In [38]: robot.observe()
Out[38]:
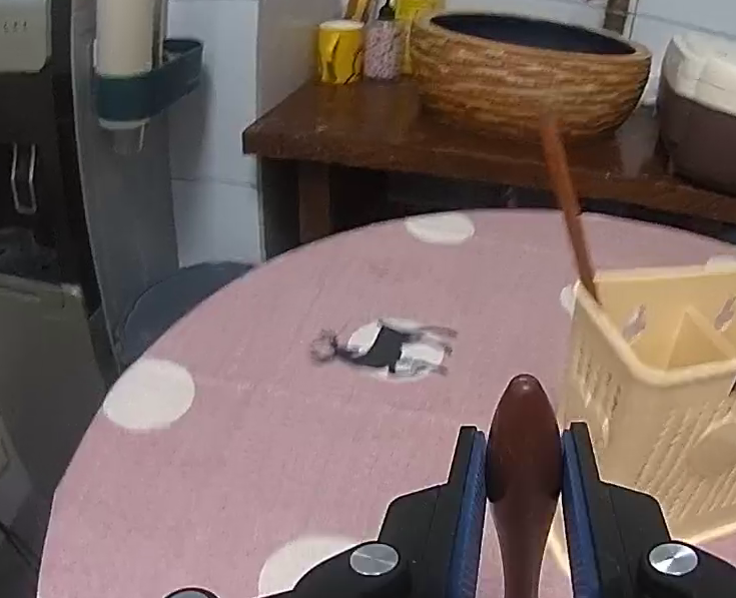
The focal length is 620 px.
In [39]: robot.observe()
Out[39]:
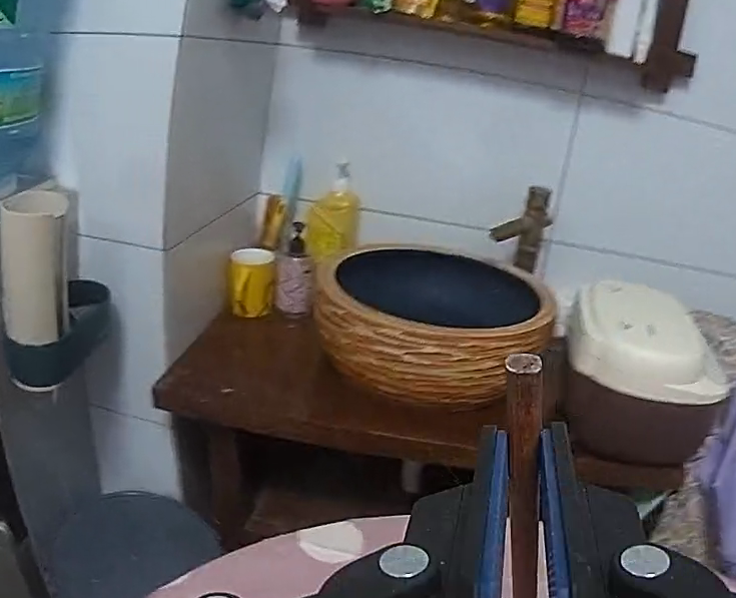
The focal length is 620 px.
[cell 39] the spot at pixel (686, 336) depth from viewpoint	0.743 m
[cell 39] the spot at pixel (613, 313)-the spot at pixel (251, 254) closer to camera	the spot at pixel (613, 313)
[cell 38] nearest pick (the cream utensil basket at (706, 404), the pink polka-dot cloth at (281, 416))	the cream utensil basket
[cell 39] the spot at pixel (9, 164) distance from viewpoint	0.722 m
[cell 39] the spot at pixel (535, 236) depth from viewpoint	1.075 m
